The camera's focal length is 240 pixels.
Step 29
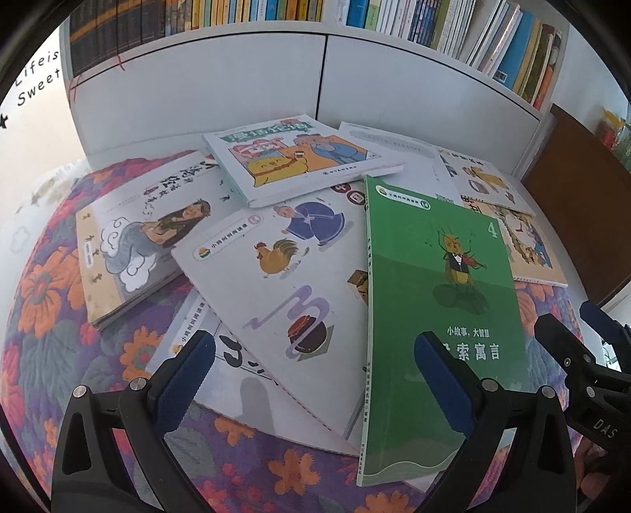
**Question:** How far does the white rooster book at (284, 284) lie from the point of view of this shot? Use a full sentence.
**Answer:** The depth of the white rooster book at (284, 284) is 146 millimeters.

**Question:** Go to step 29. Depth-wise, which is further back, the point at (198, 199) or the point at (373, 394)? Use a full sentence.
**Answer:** Of the point at (198, 199) and the point at (373, 394), the one farther from the camera is the point at (198, 199).

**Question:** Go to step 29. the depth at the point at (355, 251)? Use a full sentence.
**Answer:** The camera sees the point at (355, 251) at a depth of 166 millimeters.

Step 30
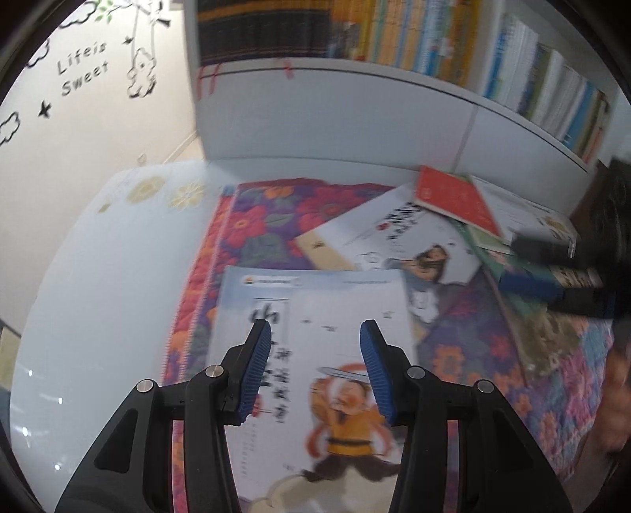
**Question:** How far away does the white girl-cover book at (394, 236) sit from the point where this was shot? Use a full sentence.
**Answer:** In this image, the depth of the white girl-cover book at (394, 236) is roughly 276 millimeters.

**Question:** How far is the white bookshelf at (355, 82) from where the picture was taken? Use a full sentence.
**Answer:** The distance between the lens and the white bookshelf at (355, 82) is 298 millimeters.

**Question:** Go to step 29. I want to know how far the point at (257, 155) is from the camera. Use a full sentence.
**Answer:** The point at (257, 155) is at a depth of 225 millimeters.

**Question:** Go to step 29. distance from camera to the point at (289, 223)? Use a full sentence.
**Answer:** Measured from the camera, the point at (289, 223) is 171 millimeters away.

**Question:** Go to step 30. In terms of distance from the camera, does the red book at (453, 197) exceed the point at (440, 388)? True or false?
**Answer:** True.

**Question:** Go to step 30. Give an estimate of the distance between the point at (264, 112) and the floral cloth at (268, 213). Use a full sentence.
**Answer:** The actual distance between the point at (264, 112) and the floral cloth at (268, 213) is close to 195 millimeters.

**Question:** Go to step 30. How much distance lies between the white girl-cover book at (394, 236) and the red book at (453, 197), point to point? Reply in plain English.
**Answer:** Straight-line distance, the white girl-cover book at (394, 236) to the red book at (453, 197): 154 millimeters.

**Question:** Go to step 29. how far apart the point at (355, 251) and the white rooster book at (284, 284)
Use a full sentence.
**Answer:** The straight-line distance between the point at (355, 251) and the white rooster book at (284, 284) is 55 millimeters.

